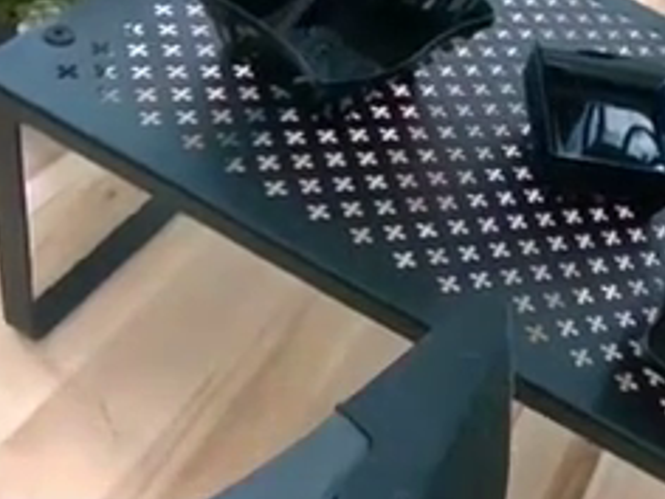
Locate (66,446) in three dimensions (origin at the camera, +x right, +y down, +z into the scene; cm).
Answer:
(-10.3, 7.9, 40.9)

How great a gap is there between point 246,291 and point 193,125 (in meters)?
0.161

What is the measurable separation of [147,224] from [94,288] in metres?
0.045

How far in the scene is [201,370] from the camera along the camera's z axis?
43.9cm

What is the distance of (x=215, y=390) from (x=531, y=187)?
18.2cm

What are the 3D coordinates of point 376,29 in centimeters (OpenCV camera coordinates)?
(1.7, -8.7, 36.2)

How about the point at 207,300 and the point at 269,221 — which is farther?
the point at 207,300

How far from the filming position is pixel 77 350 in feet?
1.436

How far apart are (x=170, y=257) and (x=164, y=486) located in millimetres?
118

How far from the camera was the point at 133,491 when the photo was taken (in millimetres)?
400

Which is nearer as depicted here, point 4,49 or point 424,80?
point 4,49

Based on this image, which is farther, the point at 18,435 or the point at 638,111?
the point at 18,435

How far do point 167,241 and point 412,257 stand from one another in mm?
211

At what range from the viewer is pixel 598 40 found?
0.394 meters

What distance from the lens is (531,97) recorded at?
1.087 feet

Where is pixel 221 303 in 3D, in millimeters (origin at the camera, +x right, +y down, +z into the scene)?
(-50, 25, 463)

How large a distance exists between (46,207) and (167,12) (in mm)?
165

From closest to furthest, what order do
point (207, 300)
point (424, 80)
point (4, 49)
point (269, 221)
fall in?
point (269, 221)
point (4, 49)
point (424, 80)
point (207, 300)

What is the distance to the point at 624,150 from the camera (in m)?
0.322

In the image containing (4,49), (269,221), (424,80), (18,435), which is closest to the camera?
(269,221)

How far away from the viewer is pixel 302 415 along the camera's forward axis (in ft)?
1.414

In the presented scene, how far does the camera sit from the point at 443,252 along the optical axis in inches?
11.89

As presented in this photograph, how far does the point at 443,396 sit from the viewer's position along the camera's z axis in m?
0.078
